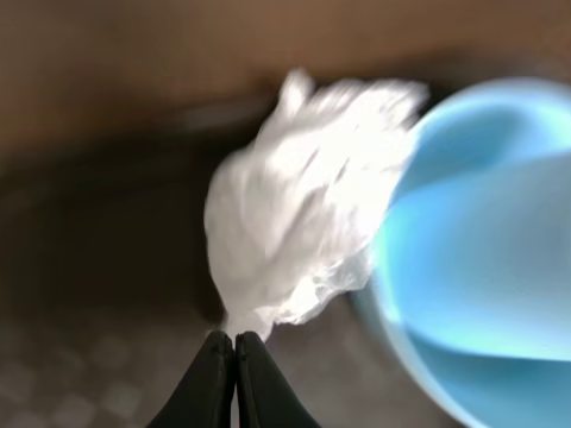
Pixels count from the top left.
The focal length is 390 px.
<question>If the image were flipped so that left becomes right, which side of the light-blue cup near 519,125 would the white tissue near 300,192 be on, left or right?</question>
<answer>right</answer>
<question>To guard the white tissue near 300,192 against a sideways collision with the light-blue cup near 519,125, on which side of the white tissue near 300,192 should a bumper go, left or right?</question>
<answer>right</answer>
